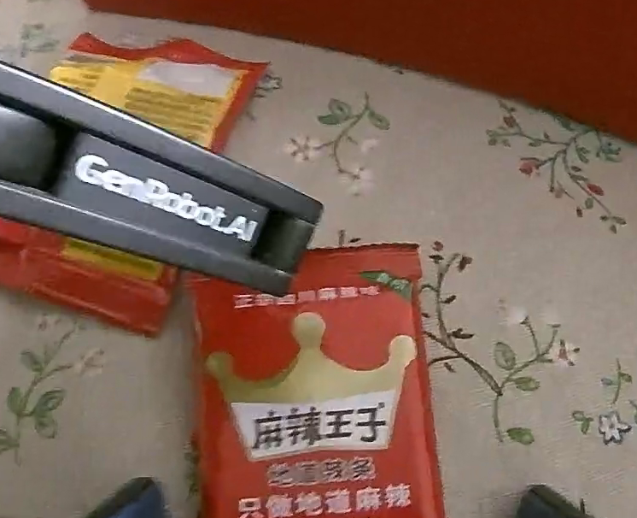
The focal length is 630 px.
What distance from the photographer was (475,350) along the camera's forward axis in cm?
16.6

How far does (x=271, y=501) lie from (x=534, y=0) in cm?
15.4

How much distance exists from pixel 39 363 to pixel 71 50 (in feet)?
0.384

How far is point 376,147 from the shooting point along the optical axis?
0.655ft

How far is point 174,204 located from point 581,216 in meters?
0.128

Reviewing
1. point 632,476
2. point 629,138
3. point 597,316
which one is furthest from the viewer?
point 629,138

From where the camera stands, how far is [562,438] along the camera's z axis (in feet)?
0.505

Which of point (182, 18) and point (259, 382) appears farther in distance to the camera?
point (182, 18)

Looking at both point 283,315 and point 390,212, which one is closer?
point 283,315

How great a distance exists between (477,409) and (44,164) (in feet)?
0.389

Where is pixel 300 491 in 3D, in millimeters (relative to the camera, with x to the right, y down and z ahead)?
(-4, 54, 141)

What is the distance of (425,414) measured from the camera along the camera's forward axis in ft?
0.489

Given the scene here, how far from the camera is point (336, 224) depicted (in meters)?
0.186

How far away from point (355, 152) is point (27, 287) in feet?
0.354

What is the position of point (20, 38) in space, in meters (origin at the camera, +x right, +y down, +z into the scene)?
(-0.127, -0.098, 0.243)

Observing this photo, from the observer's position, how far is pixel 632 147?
0.650 ft

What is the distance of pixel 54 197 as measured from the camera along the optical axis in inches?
4.01

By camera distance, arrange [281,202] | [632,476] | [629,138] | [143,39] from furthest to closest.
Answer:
1. [143,39]
2. [629,138]
3. [632,476]
4. [281,202]

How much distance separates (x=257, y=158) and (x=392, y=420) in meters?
0.094

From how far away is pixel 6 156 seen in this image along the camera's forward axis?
0.320ft

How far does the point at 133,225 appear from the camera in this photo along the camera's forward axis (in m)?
0.110

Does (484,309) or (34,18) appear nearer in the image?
(484,309)

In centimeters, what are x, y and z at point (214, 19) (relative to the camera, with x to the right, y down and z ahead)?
(-3.9, -9.2, 22.9)
